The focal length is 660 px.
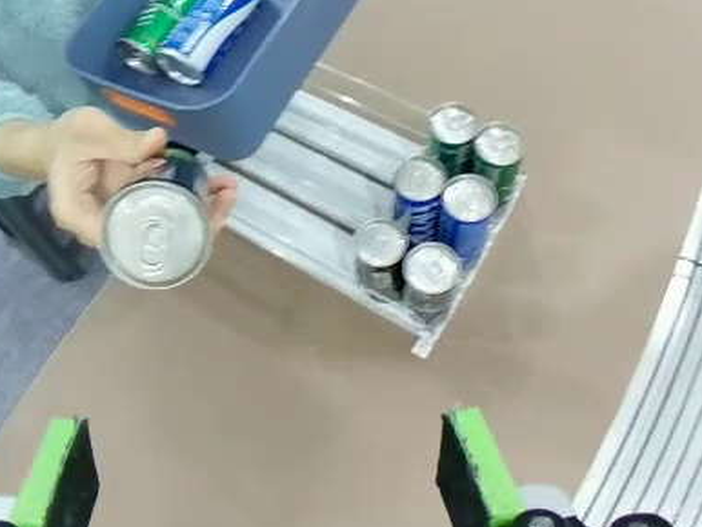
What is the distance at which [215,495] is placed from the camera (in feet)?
2.188

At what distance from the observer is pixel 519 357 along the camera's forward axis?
70.7cm

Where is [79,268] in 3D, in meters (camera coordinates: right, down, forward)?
(-0.766, 0.019, 1.743)

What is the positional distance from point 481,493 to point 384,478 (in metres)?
0.579

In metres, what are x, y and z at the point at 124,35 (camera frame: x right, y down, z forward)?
(-0.216, -0.221, 0.579)

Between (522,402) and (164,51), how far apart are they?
51.2 centimetres

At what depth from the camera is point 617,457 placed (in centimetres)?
78.0

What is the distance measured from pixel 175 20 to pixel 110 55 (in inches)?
2.88

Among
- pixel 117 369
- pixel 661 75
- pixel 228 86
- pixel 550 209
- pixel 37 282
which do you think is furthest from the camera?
pixel 37 282

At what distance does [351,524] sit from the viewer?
0.650 m

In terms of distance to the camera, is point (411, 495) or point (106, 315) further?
point (106, 315)

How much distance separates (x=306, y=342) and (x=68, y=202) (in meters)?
0.393

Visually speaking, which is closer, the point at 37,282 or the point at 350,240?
the point at 350,240

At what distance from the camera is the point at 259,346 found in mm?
728

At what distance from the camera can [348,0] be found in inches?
24.29

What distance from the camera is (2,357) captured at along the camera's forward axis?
1669mm

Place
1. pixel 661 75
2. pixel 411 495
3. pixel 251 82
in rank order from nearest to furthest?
pixel 251 82, pixel 411 495, pixel 661 75

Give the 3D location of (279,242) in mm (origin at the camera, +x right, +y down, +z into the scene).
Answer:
(-84, -24, 768)

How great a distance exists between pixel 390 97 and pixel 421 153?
0.324 ft

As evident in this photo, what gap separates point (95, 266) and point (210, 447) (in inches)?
48.36

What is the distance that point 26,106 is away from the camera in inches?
18.15

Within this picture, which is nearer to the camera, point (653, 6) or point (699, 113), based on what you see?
point (699, 113)

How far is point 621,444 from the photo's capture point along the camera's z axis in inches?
30.96
